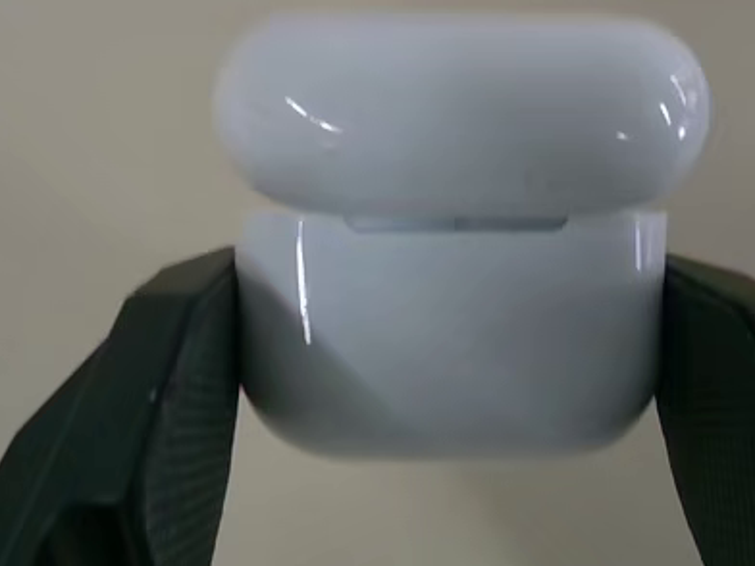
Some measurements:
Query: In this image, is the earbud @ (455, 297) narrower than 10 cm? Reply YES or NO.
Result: YES
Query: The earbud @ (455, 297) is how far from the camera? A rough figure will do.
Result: 8 cm
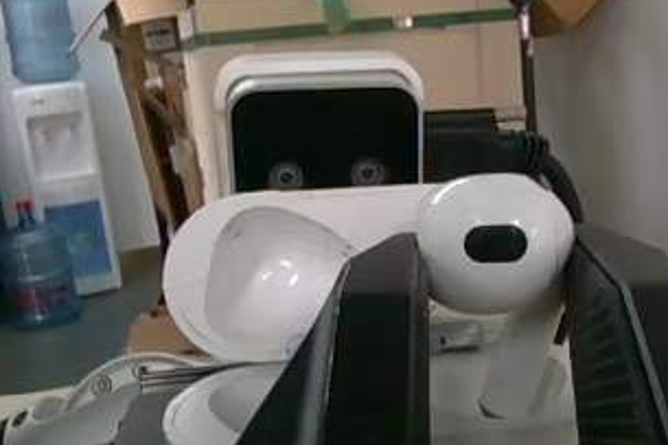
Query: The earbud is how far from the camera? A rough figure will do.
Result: 9 cm
